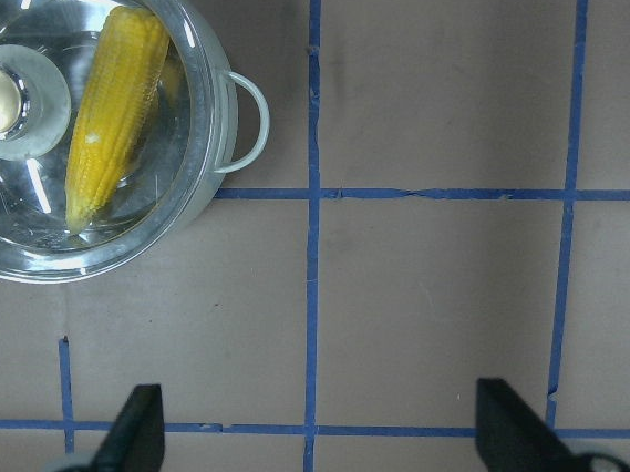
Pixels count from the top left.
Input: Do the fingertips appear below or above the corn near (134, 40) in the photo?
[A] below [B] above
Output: [A]
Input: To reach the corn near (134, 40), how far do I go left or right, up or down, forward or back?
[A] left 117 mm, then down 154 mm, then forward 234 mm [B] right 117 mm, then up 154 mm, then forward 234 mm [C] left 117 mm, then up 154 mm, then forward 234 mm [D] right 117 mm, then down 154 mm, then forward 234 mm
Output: [C]
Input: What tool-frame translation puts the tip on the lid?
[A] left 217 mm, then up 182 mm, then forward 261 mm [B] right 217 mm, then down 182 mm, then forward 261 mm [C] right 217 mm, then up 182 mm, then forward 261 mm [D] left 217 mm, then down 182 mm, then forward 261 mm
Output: [A]
